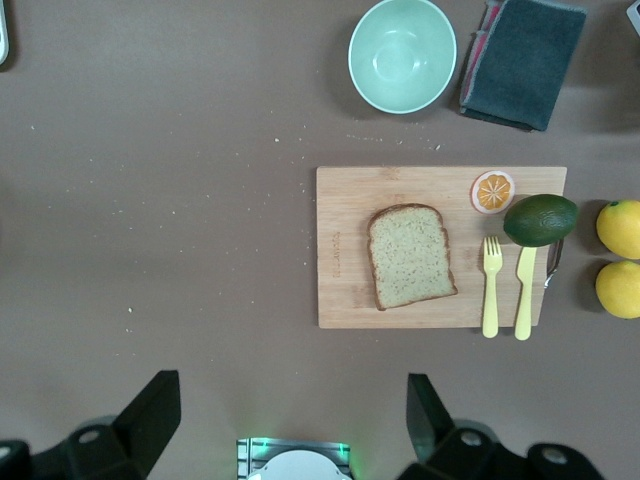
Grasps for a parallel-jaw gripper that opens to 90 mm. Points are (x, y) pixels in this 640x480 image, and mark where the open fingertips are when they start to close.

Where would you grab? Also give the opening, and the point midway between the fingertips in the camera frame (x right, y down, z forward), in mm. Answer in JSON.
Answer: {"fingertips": [[516, 249], [557, 187]], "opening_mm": 90, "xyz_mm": [272, -28, 489]}

